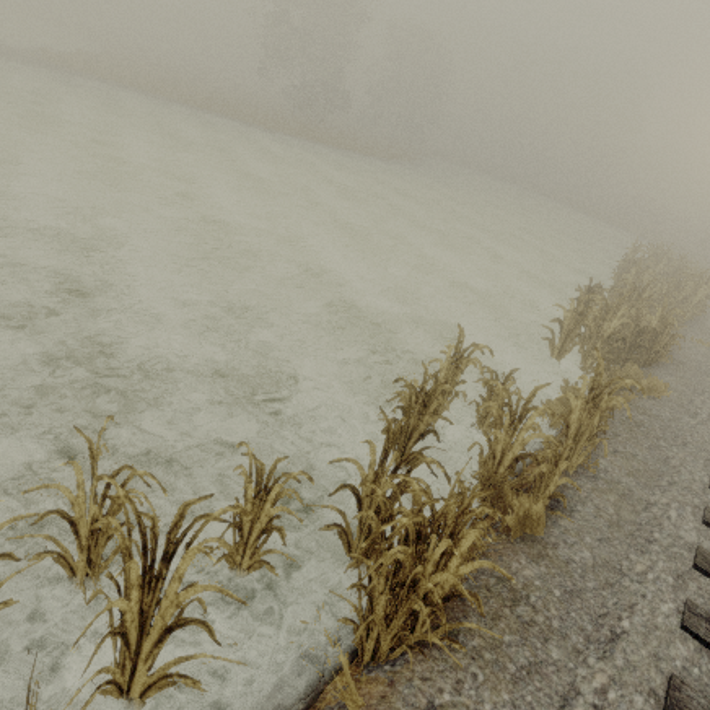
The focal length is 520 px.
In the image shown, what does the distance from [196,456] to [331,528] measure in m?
1.94

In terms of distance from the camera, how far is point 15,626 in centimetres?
416

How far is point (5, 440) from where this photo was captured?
5590 mm

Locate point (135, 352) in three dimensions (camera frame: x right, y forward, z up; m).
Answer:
(-3.07, 7.57, 0.08)

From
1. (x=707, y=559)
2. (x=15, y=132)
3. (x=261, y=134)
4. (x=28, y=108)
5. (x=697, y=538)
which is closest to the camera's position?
(x=707, y=559)

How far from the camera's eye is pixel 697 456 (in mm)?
7552

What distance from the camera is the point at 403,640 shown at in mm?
4207

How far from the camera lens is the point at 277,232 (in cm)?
1472

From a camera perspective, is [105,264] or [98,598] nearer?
[98,598]

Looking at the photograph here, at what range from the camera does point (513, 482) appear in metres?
6.16

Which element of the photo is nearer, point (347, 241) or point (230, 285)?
point (230, 285)

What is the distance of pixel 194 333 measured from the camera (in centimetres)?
849

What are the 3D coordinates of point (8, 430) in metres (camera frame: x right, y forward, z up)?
(-3.56, 5.71, -0.74)

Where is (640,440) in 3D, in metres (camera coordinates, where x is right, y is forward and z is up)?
(4.35, 7.83, -1.27)

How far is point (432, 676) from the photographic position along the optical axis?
12.5 feet

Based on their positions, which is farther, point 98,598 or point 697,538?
point 697,538

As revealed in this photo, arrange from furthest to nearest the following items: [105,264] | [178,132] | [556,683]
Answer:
[178,132], [105,264], [556,683]

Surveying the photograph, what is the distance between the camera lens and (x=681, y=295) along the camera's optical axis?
17553 mm

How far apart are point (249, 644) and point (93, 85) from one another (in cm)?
3177

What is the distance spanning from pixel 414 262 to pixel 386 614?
42.7ft

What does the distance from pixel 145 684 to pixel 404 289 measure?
1089 centimetres
